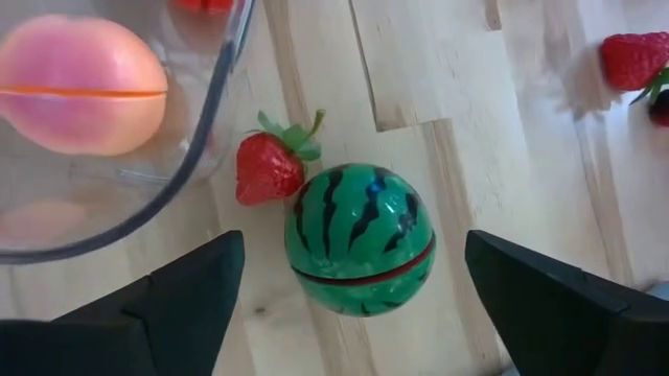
- If the end effector wanted to touch the strawberry, how should it shift along each of its own axes, in millimeters? Just the number. Use signs: + is right and down and forward.
= (-39, -13, 40)
- How much approach distance remains between the fingertips and the watermelon, in millimeters? Just the number.
= 10
